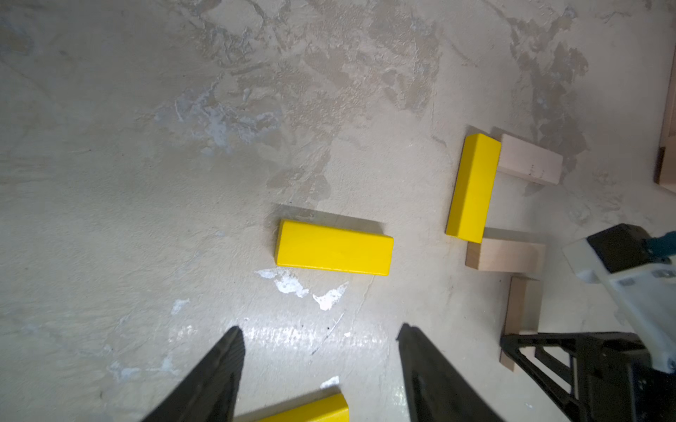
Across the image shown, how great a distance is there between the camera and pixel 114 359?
5.93 inches

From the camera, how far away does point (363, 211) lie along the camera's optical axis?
7.87 inches

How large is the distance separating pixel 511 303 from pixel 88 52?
40.0 centimetres

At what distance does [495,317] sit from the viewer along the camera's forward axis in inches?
9.91

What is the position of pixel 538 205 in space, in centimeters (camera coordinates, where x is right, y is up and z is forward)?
(23.4, 0.0, 26.5)

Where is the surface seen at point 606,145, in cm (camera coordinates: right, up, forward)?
(34.7, 7.1, 29.7)

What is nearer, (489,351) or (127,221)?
(127,221)

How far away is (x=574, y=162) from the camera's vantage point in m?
0.28

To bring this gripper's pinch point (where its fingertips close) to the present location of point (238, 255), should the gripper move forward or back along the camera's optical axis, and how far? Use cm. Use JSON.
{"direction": "forward", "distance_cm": 7.6}

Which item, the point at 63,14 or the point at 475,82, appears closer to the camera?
the point at 63,14

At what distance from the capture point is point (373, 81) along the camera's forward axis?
197 millimetres

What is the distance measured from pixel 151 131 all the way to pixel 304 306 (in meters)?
0.16

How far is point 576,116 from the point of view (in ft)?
0.91

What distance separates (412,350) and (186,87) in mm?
188

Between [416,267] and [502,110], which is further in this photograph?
[502,110]

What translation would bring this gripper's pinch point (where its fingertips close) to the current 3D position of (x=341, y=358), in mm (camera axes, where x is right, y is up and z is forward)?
(10, -70, 105)

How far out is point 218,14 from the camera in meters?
0.16

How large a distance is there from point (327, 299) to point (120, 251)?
0.14 meters

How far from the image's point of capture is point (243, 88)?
0.548 feet

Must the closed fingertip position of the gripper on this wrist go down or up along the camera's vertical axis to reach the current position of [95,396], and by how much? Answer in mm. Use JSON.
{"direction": "down", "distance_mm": 62}

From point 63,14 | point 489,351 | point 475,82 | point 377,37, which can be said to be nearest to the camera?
point 63,14

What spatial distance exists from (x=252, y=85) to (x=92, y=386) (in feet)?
0.69

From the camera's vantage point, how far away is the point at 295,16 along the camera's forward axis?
0.17 meters

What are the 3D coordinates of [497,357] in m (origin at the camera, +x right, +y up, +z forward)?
(0.182, -0.154, 0.256)

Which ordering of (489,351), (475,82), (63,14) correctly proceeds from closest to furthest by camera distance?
(63,14) → (475,82) → (489,351)

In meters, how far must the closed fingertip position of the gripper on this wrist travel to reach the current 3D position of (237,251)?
0.10

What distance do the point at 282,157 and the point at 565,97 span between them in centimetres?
32.8
